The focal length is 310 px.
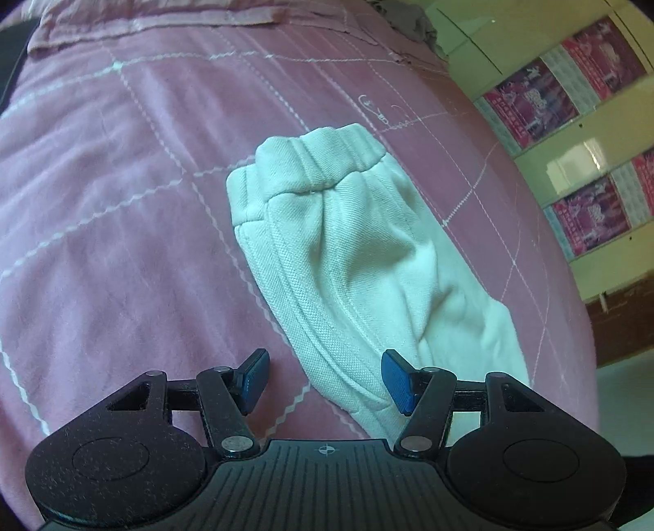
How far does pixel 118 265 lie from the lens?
128mm

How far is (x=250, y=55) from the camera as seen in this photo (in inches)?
10.85

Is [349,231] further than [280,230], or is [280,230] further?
[349,231]

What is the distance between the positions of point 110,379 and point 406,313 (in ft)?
0.581

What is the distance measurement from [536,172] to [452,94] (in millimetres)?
962

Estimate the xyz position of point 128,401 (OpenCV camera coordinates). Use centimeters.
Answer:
(-6.1, 3.6, 7.4)

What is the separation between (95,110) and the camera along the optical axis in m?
0.144

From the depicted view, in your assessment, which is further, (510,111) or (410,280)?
(510,111)

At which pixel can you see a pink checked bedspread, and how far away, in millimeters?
(102,204), 130 millimeters

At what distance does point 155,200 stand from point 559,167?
1953mm

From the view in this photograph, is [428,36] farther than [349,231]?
Yes

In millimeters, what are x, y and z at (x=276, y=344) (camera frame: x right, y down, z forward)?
(-28, 34, 168)

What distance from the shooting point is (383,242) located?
0.678ft

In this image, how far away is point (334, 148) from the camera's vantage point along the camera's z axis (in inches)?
7.40

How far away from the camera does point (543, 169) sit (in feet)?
4.502

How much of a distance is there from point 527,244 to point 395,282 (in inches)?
21.64

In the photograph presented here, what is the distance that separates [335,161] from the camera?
18.7 centimetres

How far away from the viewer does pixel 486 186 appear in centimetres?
52.1
